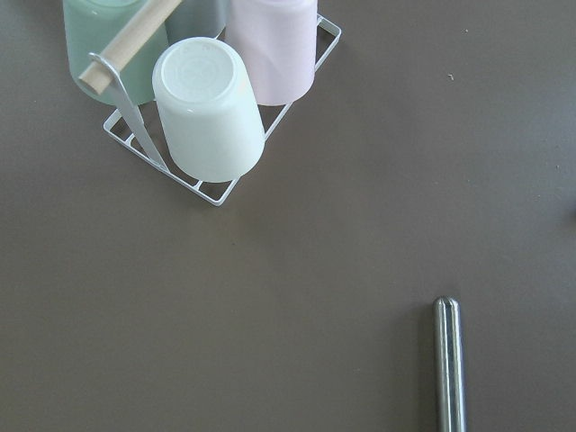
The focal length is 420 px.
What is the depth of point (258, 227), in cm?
40.1
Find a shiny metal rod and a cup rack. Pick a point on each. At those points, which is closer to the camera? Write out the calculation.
Shiny metal rod: at (446, 308), depth ≈ 38.4 cm
Cup rack: at (127, 112), depth ≈ 28.5 cm
Compare the depths: 28.5 < 38.4
Closer: cup rack
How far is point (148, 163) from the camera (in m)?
0.40
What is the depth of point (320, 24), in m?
0.45
